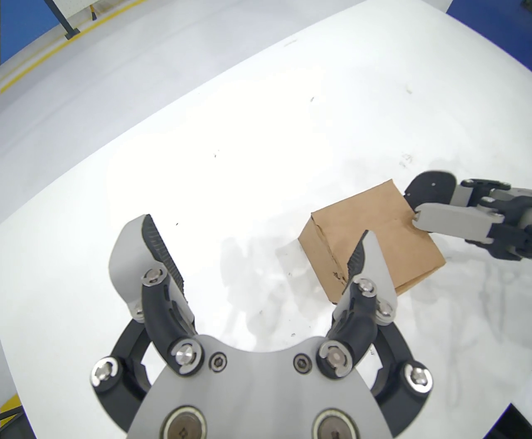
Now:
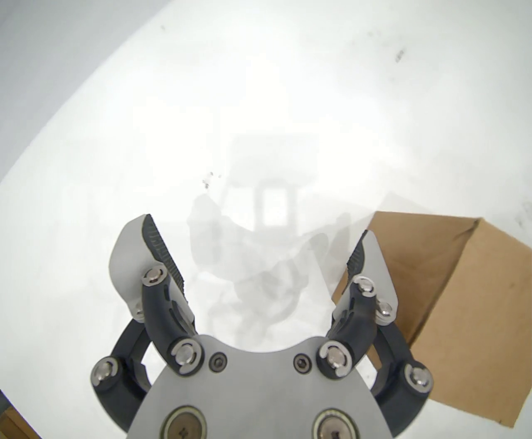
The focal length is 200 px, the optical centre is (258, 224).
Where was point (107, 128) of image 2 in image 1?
[163, 133]
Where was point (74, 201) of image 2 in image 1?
[134, 167]
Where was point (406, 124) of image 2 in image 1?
[319, 125]
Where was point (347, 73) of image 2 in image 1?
[287, 107]
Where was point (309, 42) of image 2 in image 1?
[268, 97]
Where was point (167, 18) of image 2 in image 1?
[201, 90]
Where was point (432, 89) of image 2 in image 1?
[330, 110]
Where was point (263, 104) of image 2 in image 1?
[246, 121]
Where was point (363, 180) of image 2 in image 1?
[300, 149]
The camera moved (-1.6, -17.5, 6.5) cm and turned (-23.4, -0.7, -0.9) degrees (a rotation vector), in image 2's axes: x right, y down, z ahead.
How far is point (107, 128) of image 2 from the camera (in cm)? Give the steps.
Same point in image 1: (163, 133)
Lens distortion: too large to triangulate
Depth by eye ≈ 16.1 cm
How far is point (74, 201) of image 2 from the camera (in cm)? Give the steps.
Same point in image 1: (134, 167)
Lens distortion: too large to triangulate
Depth by eye ≈ 16.9 cm
